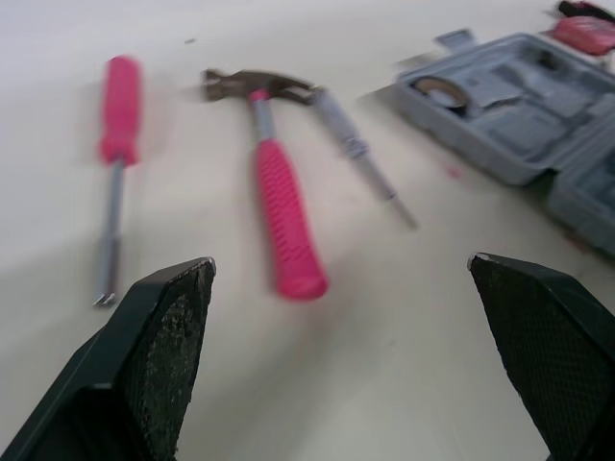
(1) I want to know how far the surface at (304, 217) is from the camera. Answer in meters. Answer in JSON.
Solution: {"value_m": 0.173}
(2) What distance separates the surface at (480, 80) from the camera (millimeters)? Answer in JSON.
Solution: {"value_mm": 287}
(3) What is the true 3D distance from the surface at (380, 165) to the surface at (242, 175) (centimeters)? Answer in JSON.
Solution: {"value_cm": 8.0}
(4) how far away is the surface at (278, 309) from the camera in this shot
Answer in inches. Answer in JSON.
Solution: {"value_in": 6.0}
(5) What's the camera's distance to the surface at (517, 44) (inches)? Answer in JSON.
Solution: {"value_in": 13.5}
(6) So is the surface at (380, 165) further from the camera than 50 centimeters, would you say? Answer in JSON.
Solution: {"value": false}
